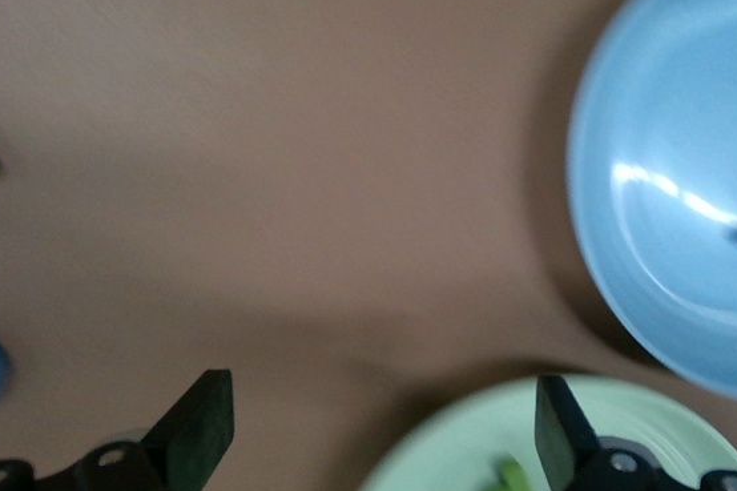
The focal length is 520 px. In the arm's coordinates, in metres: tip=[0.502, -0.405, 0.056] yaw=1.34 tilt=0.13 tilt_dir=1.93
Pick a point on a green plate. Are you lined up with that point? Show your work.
Green plate: at (435, 474)
Spot straight below the gripper: (379, 344)
Error right in the image ≈ 0.022 m
Error up in the image ≈ -0.056 m
Image right, in the arm's axes = (cos(yaw), sin(yaw)) = (cos(1.34), sin(1.34)) = (0.229, 0.973)
Image up, in the arm's axes = (-sin(yaw), cos(yaw)) = (-0.973, 0.229)
Move = error right × image right + error up × image up = 0.022 × (0.229, 0.973) + (-0.056) × (-0.973, 0.229) = (0.060, 0.009) m
Goal = tip + move = (0.502, -0.405) + (0.060, 0.009) = (0.562, -0.396) m
Distance to move = √(0.060² + 0.009²) = 0.061 m
Lined up (within 0.02 m)? 0.061 ≥ 0.02, so no
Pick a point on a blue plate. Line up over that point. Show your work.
Blue plate: at (704, 144)
Spot straight below the gripper: (379, 344)
Error right in the image ≈ 0.149 m
Error up in the image ≈ 0.085 m
Image right, in the arm's axes = (cos(yaw), sin(yaw)) = (cos(1.34), sin(1.34)) = (0.229, 0.973)
Image up, in the arm's axes = (-sin(yaw), cos(yaw)) = (-0.973, 0.229)
Move = error right × image right + error up × image up = 0.149 × (0.229, 0.973) + 0.085 × (-0.973, 0.229) = (-0.049, 0.164) m
Goal = tip + move = (0.502, -0.405) + (-0.049, 0.164) = (0.453, -0.241) m
Distance to move = √((-0.049)² + 0.164²) = 0.171 m
Lined up before moving (within 0.02 m)? 0.171 ≥ 0.02, so no
